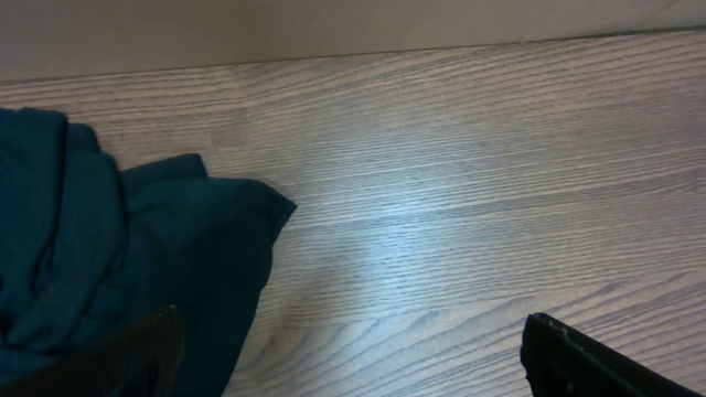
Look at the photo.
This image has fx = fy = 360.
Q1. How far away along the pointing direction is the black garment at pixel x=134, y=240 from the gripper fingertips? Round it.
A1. Approximately 18 cm.

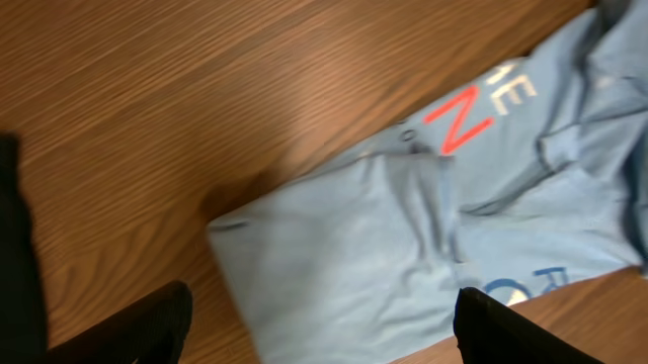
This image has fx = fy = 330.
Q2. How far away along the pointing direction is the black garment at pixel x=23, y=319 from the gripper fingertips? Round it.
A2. Approximately 12 cm.

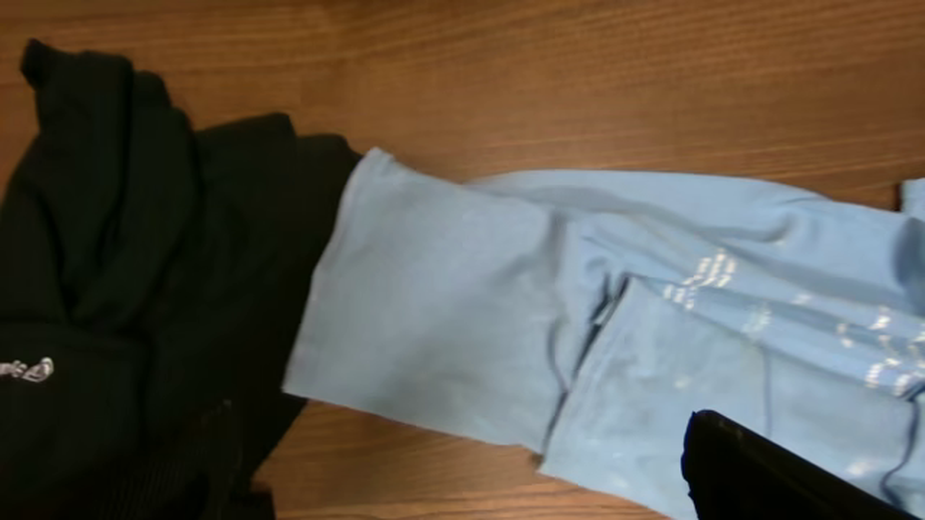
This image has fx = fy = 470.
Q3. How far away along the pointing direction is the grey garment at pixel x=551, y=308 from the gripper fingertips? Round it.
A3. Approximately 23 cm.

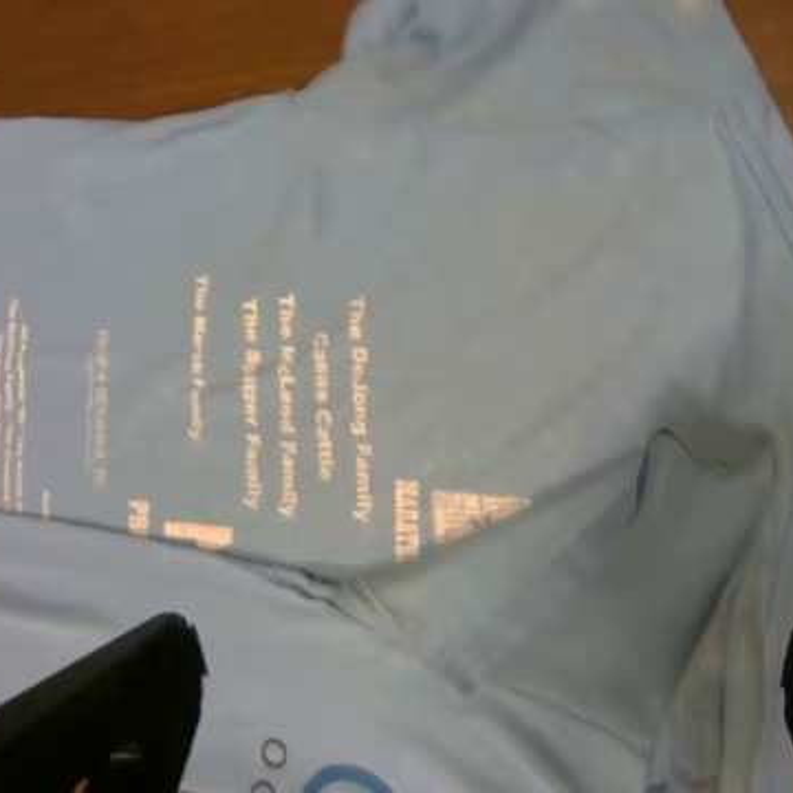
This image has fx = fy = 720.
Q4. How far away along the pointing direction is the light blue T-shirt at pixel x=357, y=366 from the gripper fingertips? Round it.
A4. Approximately 26 cm.

